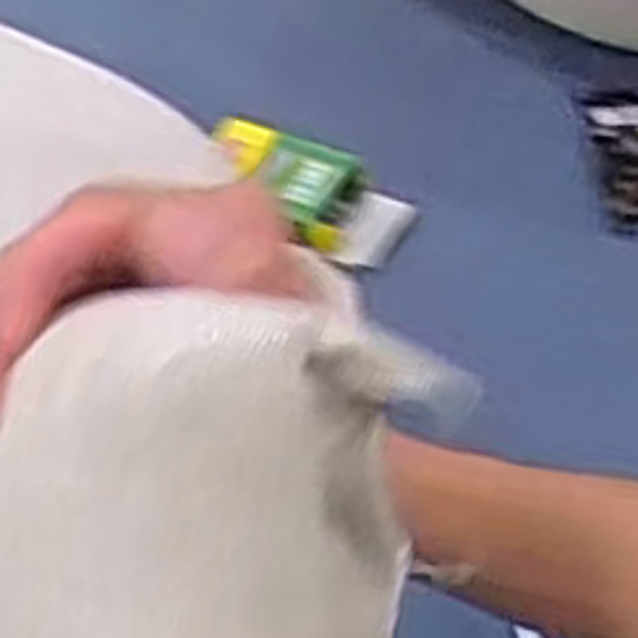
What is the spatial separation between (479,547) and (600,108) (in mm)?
788

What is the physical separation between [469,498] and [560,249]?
2.189ft

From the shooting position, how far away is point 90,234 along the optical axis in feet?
1.26

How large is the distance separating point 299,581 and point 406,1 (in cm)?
99.9

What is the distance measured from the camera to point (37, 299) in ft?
1.27

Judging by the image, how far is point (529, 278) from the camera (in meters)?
1.07

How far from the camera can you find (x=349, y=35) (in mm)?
1279

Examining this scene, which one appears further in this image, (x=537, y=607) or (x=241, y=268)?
(x=537, y=607)

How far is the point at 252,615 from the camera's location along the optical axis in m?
0.33

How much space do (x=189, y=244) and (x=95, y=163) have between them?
690 millimetres

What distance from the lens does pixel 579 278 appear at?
1.07 meters

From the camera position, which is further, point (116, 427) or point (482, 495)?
point (482, 495)

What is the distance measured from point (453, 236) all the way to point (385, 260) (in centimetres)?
6.5

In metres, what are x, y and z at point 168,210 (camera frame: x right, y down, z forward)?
(-0.038, -0.027, 0.391)

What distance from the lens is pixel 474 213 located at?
1.14 metres

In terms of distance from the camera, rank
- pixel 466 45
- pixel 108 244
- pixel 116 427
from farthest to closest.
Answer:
pixel 466 45 > pixel 108 244 > pixel 116 427

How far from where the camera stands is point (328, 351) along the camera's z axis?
348mm

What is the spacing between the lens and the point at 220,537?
0.33 m

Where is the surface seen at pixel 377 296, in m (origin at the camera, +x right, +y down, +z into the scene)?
(0.040, -0.015, 1.054)

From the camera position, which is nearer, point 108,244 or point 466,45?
point 108,244

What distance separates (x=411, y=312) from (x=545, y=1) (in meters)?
0.35

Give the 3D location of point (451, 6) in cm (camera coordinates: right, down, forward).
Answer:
(11.0, -26.0, 128.1)

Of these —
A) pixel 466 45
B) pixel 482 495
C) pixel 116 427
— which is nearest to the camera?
pixel 116 427
